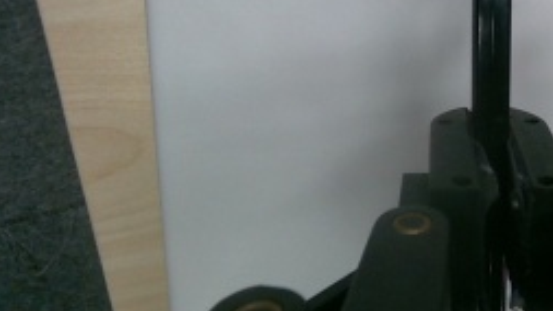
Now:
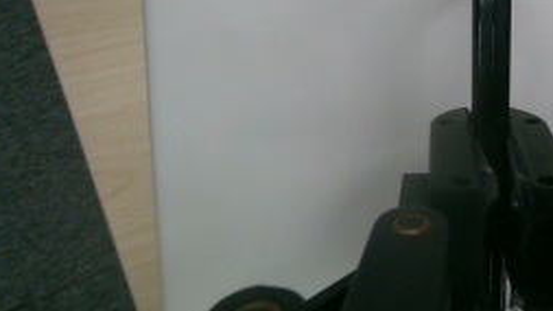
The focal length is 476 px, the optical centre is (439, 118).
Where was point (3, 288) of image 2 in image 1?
[5, 195]
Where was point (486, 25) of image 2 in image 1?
moved
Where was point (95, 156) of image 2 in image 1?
[78, 99]
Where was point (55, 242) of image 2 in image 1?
[65, 154]
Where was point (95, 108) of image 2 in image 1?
[86, 9]
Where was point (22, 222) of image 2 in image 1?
[31, 127]
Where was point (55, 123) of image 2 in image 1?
hidden
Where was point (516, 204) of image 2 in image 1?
on the gripper
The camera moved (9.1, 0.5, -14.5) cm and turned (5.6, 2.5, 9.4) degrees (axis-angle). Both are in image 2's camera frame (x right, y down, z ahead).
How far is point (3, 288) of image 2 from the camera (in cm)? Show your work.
Same point in image 1: (5, 195)
Lens distortion: small
Corrected for the turn = (5, 195) rotated by (-5.6, -2.5, -9.4) degrees = (-24, 325)
Shift in y = 325 - 288 = 37 px
Pixels from centre = 325 - 118 = 207 px
Depth = (focal length · move down - pixels from centre · move ahead) / shift = (476 · 0.5 - 207 · (-14.5)) / 37 = (238 - (-3001.5)) / 37 = 3239.5 / 37 = 87.6 cm
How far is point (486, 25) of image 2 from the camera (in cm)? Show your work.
Same point in image 1: it moved, so can't triangulate
Depth ≈ 8.9 cm
